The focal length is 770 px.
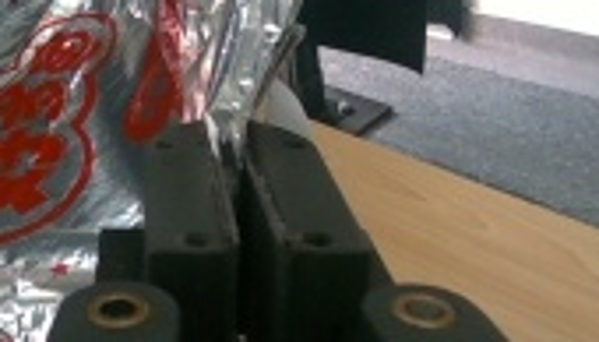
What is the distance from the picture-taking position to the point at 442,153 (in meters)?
1.703

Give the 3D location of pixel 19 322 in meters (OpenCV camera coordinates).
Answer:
(-0.045, 0.025, 0.119)

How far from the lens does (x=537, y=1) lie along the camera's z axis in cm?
192.6

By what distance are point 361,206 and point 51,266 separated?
1.571 feet

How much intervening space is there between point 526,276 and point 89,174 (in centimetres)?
43.1

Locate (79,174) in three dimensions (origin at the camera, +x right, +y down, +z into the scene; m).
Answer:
(-0.041, 0.001, 0.139)

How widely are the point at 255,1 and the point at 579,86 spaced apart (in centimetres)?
185.7

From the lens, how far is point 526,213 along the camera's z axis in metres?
0.574

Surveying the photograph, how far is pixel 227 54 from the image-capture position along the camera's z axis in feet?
0.391

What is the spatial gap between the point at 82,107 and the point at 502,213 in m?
0.464

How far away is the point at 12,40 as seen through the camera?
162 mm

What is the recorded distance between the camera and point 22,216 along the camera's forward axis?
0.443ft

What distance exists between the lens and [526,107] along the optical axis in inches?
71.25

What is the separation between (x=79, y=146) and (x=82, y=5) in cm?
3.9

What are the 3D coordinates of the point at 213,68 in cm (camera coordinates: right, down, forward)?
(-1.4, -1.6, 12.2)

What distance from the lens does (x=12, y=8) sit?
0.544 ft

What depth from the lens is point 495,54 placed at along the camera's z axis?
6.635ft
